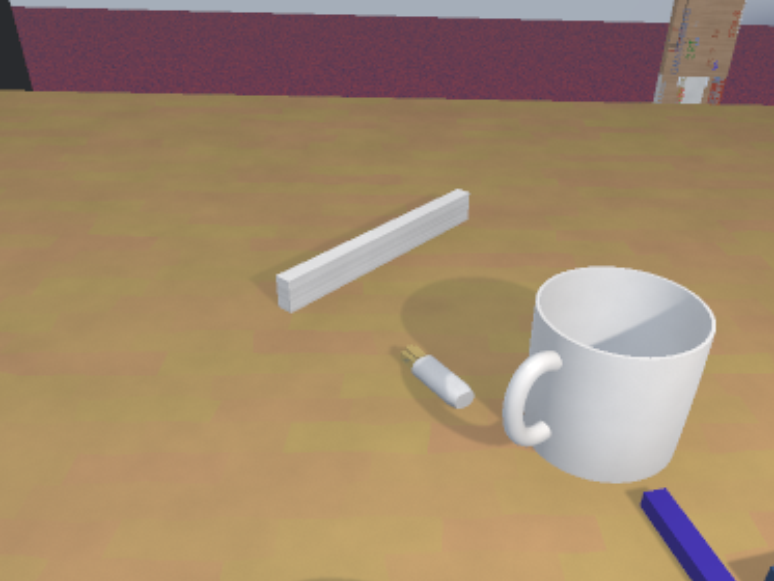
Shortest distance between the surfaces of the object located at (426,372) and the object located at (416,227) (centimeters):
9.3 cm
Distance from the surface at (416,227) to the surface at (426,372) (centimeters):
18.0 cm
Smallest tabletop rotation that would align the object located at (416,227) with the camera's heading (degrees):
41 deg
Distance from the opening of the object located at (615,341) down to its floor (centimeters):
7.4 cm
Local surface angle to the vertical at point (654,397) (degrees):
1 deg
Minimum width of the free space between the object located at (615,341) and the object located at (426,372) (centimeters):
2.9 cm
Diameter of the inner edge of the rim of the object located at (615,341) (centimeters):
8.3 cm
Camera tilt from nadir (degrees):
60 deg
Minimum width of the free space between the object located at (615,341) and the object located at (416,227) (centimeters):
17.2 cm
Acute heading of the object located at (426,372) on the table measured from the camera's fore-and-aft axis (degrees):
34 deg
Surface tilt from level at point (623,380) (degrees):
89 deg
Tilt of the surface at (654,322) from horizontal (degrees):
89 deg
